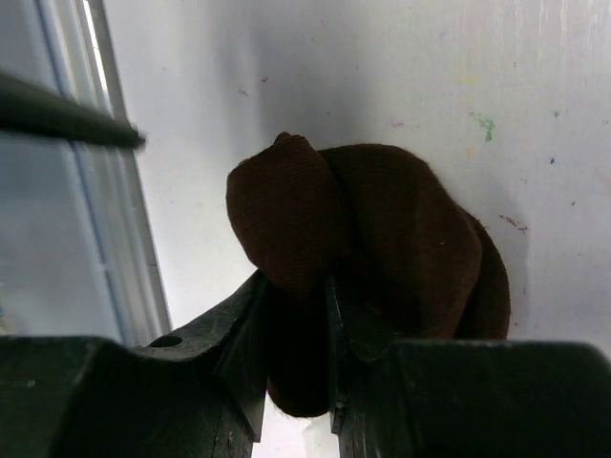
Which is the more faraway one, the spot at pixel (194, 149) or the rolled dark brown sock near (382, 229)?
The spot at pixel (194, 149)
Is the spot at pixel (266, 116) further back in the scene than the spot at pixel (140, 21)?
No
What's the camera's distance to the spot at pixel (23, 239)? No need to be exact.
45 centimeters
